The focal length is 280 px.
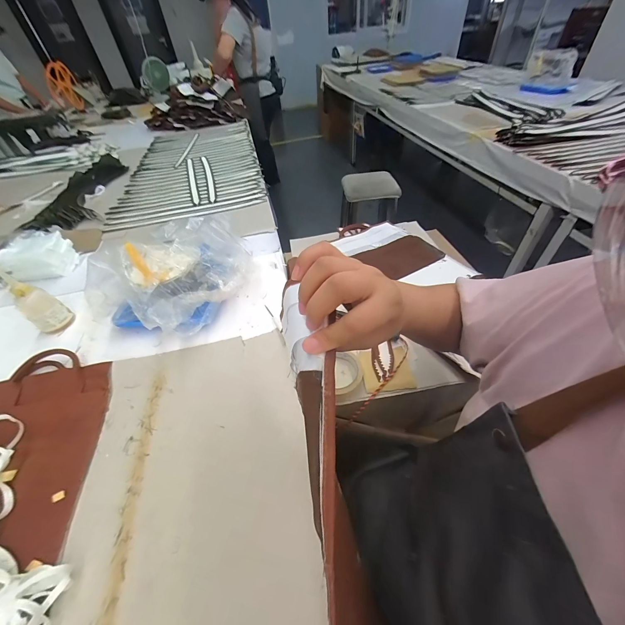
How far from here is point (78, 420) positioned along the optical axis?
0.47 meters

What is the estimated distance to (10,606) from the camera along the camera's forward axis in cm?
28.9

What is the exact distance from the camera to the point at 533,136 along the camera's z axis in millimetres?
1117

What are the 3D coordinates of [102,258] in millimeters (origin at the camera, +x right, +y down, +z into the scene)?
(-393, -101, 528)

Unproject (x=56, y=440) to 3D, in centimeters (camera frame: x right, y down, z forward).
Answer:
(-40.9, 20.5, 45.0)

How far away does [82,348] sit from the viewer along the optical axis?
1.943 feet

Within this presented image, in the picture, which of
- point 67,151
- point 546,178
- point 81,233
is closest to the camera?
point 81,233

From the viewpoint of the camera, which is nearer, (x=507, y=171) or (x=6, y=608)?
(x=6, y=608)

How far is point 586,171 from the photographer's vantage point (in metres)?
0.96

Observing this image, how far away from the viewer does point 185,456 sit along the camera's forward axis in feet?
1.38

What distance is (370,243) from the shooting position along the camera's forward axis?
76.7cm

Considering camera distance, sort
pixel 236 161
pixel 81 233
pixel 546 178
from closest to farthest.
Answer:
1. pixel 81 233
2. pixel 546 178
3. pixel 236 161

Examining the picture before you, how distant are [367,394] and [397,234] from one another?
49.0 cm

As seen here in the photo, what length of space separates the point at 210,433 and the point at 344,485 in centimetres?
23.6

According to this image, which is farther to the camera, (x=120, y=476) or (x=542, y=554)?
(x=120, y=476)

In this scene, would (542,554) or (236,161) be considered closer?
(542,554)

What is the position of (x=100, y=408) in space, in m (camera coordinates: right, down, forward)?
(-0.366, 0.166, 0.486)

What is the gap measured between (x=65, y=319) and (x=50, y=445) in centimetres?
29.6

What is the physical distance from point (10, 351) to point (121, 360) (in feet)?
0.88

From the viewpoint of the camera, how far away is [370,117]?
7.960ft

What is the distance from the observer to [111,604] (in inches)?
12.70

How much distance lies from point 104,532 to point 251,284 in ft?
1.59

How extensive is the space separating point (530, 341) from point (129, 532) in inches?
20.28
